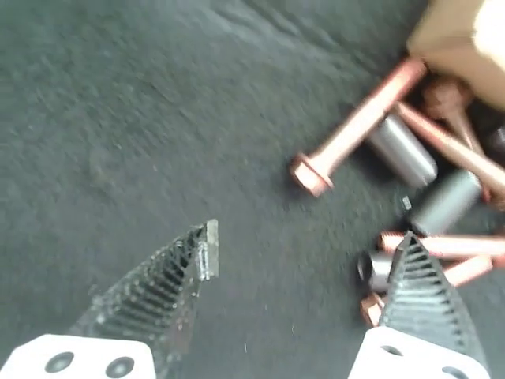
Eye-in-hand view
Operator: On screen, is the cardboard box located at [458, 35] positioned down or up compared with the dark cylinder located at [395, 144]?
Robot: Up
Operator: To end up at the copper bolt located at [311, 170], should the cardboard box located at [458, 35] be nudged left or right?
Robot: Left
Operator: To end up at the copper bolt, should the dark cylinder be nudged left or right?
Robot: Left
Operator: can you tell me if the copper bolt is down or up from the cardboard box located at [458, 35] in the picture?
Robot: Down
